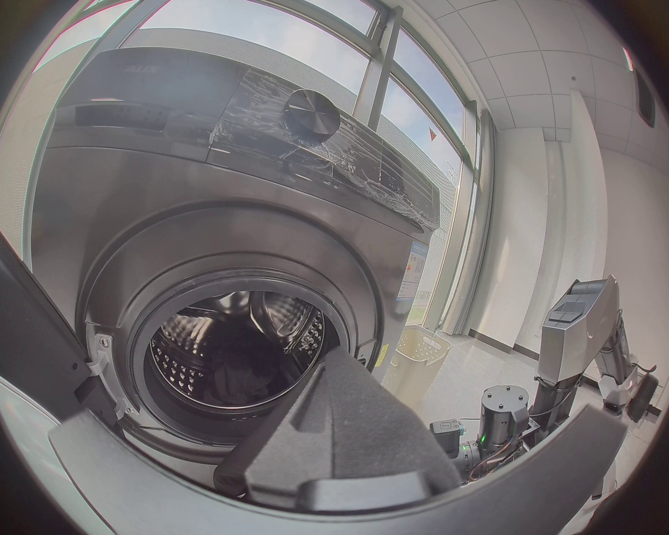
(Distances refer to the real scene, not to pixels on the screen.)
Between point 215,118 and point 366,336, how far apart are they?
1.173ft

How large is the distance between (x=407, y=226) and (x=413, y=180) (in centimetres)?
7.8

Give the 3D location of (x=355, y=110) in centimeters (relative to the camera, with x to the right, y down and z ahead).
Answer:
(12.3, -88.5, 81.8)

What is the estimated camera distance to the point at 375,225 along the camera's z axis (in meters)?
0.241

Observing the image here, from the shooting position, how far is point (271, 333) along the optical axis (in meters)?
0.523

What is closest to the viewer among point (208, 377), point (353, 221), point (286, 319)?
point (353, 221)

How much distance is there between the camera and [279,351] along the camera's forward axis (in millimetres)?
510

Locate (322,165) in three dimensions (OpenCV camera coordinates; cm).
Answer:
(-1.2, -10.6, 17.5)

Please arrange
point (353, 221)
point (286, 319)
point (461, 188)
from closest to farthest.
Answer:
point (353, 221)
point (286, 319)
point (461, 188)

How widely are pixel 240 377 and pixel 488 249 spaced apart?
2.523 metres

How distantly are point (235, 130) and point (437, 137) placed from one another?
194.5cm

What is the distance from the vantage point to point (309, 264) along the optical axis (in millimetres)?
213

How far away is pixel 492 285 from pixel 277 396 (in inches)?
94.99

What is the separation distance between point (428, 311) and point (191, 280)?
6.919 feet

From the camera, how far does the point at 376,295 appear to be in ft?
0.928

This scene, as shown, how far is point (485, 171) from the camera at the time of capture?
1.628 metres

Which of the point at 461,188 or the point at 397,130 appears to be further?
the point at 461,188

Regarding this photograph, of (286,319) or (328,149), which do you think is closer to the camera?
(328,149)

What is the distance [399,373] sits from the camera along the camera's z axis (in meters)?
0.601

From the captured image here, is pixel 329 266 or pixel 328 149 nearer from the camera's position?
pixel 328 149

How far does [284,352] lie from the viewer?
0.538m

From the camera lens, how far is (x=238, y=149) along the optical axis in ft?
0.432

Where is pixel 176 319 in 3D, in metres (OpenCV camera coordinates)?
(-0.410, 0.137, 0.371)
